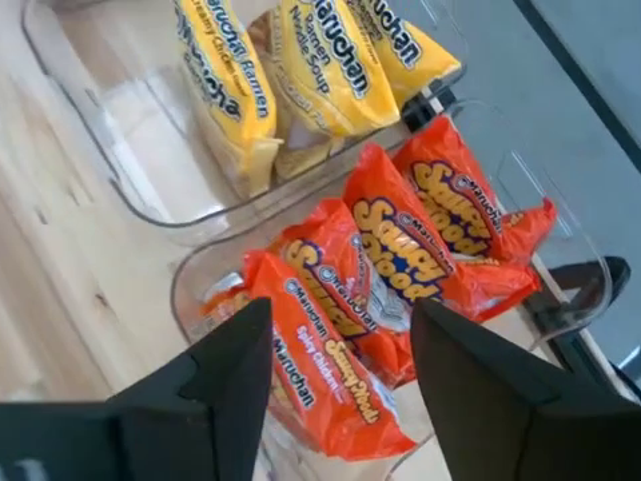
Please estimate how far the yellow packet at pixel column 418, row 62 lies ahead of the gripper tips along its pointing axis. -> about 22.3 cm
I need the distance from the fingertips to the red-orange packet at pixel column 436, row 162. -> about 20.9 cm
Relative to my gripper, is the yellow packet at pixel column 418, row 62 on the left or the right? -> right
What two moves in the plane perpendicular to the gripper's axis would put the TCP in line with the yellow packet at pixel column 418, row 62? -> 6.9 cm right, 6.8 cm up
